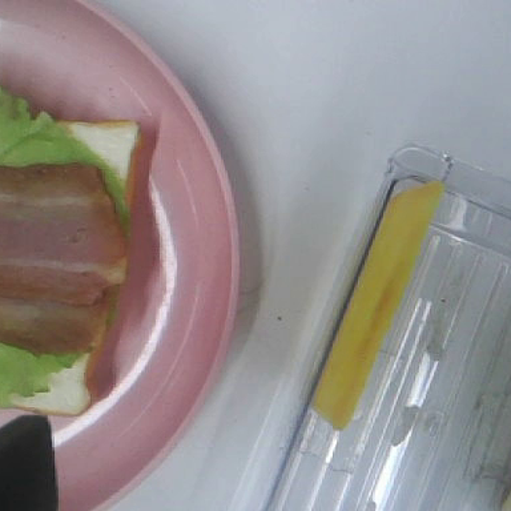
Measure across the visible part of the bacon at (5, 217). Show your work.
Real size ≈ 4.4 cm
Endpoints: (2, 295), (7, 168)
Size in the image = √((7 - 2)² + (295 - 168)²) = 127 px
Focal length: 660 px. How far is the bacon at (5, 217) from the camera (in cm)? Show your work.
Depth = focal length · real size / size in the image = 660 · 4.4 / 127 = 22.9 cm
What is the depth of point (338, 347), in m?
0.218
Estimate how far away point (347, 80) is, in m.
0.277
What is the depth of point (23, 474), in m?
0.105
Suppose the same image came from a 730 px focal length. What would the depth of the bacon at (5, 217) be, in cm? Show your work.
Depth = focal length · real size / size in the image = 730 · 4.4 / 127 = 25.3 cm
